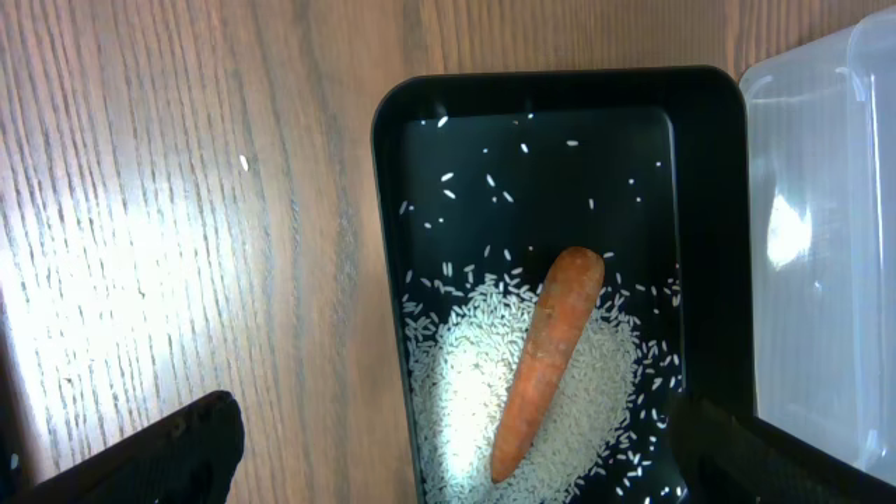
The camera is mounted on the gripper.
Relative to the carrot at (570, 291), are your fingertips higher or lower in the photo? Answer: Lower
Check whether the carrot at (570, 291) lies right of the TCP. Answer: Yes
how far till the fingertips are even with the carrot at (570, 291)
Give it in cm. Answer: 12.1 cm
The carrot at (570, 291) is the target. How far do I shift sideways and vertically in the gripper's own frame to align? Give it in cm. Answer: Right: 5.9 cm, down: 4.3 cm
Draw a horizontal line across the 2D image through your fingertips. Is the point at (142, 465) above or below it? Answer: Below
